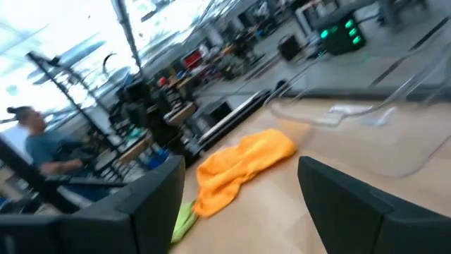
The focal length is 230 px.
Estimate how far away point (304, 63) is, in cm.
363.2
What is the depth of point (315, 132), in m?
0.462
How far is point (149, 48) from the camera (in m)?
4.684
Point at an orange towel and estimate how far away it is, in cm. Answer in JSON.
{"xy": [237, 162], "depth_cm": 50.6}
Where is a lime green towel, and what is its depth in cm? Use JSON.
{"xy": [187, 218], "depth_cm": 46.3}
